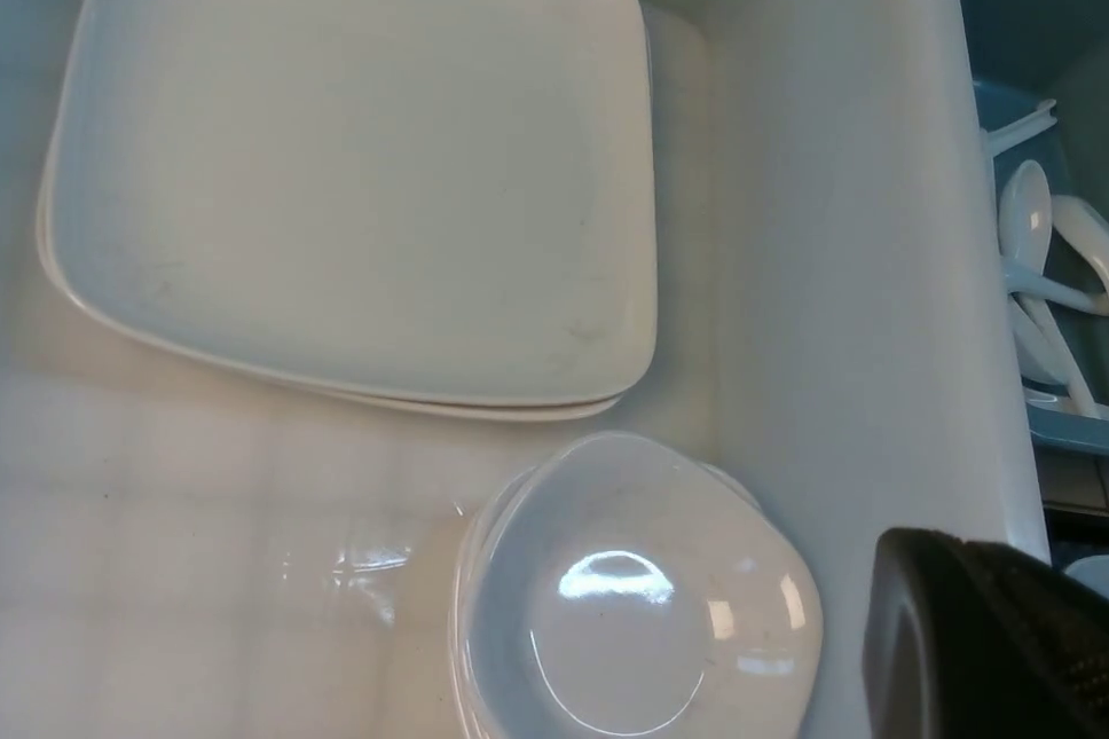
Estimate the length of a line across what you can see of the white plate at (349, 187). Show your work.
Actual span ≈ 24.7 cm
Edge pixels: (48, 160), (651, 160)
Span in the image = 651 − 48 = 603 px
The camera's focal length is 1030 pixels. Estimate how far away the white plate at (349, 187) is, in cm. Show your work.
Depth = focal length × actual span ÷ span in the image = 1030 × 24.7 ÷ 603 = 42.2 cm
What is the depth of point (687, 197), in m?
0.512
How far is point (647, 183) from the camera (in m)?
0.470
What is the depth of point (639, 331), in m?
0.431
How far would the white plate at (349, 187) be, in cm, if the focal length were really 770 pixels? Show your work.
Depth = focal length × actual span ÷ span in the image = 770 × 24.7 ÷ 603 = 31.5 cm
